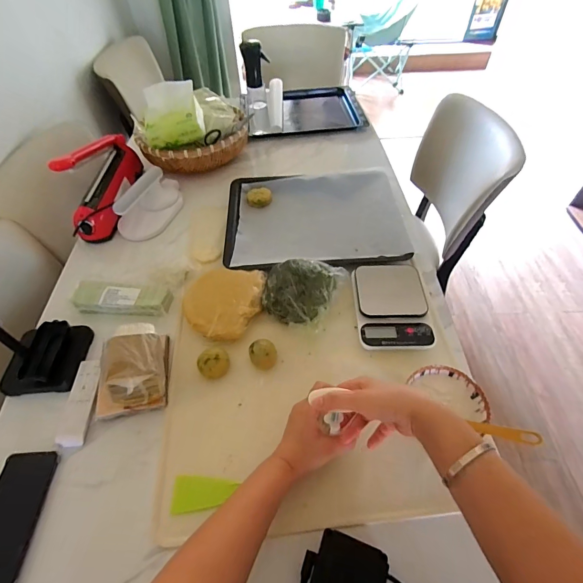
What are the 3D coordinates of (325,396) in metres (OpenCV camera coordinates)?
(0.039, 0.121, 0.402)

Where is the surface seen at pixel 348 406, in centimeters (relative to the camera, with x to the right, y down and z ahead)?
(6.5, 13.0, 39.3)

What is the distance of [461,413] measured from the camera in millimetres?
506

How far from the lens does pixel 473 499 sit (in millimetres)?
317

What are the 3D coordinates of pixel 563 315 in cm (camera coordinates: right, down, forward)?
(116.9, 10.4, 150.2)

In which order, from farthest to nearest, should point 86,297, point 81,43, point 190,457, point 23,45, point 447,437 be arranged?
point 81,43 → point 23,45 → point 86,297 → point 190,457 → point 447,437

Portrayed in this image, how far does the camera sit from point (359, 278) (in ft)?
2.17

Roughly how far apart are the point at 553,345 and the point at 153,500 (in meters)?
1.54

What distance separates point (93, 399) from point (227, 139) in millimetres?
681

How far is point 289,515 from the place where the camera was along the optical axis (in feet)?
1.52

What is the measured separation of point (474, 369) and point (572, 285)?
70.0 centimetres

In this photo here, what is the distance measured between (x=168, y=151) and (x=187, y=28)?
44.60 inches

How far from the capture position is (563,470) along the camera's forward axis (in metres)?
1.11

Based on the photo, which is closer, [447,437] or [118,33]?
[447,437]

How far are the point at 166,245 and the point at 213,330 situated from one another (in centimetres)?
28.1

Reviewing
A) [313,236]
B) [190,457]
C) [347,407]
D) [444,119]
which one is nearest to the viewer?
[347,407]

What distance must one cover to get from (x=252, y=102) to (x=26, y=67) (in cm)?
89.6

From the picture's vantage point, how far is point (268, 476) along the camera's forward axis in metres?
0.42

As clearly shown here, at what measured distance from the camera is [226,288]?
0.67 meters

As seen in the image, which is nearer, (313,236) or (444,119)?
(313,236)

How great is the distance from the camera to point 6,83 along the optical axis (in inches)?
47.56

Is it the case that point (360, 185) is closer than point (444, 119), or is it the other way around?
point (360, 185)

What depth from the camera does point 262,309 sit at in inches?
25.44
